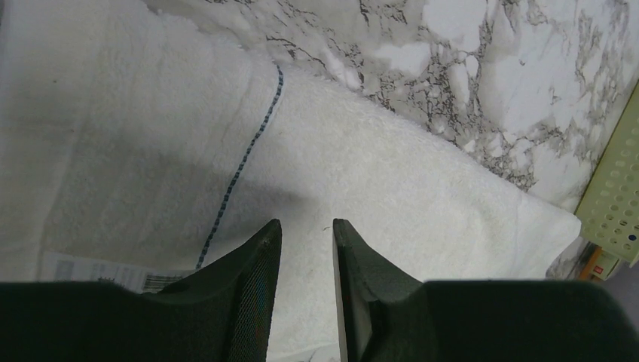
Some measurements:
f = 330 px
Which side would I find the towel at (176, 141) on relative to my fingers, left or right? Left for the towel.
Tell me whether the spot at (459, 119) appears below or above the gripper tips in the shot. In the shot, the spot at (459, 119) is above the gripper tips.
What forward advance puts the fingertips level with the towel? Roughly 0.008 meters ahead of the tips.
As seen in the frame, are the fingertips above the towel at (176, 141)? No.
